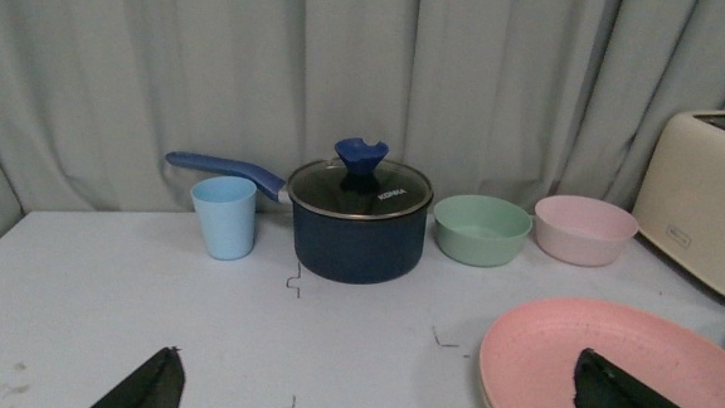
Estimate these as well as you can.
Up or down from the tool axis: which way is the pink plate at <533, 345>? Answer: Down.
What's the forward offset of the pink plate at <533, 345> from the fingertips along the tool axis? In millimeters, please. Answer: 275 mm.
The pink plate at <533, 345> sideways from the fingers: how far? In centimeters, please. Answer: Right 18.6 cm.
